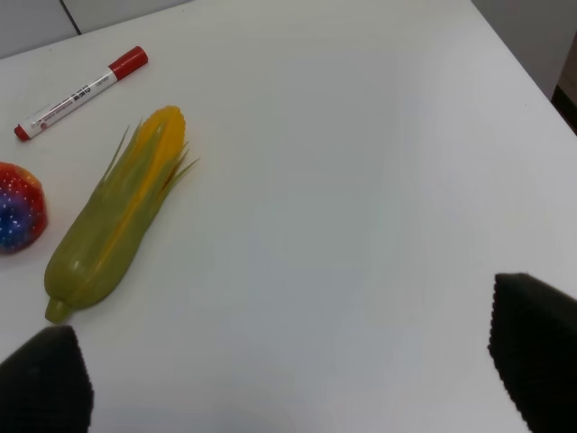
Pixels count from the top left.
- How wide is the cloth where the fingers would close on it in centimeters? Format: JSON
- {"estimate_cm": null}
